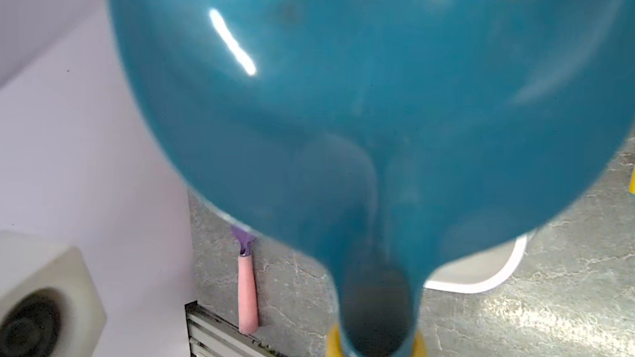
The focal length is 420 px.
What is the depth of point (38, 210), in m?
0.542
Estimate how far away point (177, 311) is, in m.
0.688
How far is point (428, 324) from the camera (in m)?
0.385
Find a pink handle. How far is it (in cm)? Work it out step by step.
Position in the image: (248, 300)
Edge pixels: (245, 255), (249, 334)
Span in the image = √((249 − 245)² + (334 − 255)²) = 79 px
Real span ≈ 9.9 cm
Depth = focal length × real span ÷ span in the image = 420 × 9.9 ÷ 79 = 52.6 cm
